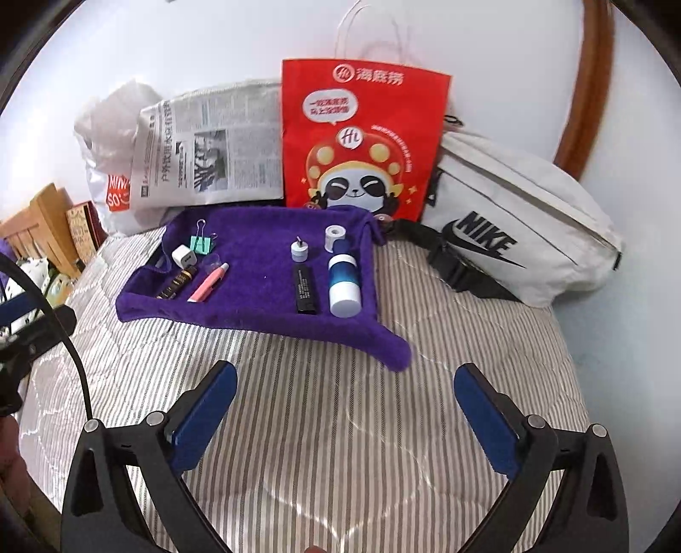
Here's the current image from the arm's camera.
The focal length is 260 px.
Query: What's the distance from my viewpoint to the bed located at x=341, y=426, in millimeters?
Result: 230 millimeters
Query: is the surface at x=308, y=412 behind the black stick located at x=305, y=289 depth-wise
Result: no
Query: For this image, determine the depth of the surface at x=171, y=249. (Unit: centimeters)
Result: 34 centimeters
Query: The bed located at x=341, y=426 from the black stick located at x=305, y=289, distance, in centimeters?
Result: 17 centimeters
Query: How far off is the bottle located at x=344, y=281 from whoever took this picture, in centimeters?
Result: 30 centimeters
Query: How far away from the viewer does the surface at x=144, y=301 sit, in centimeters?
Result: 26 centimeters
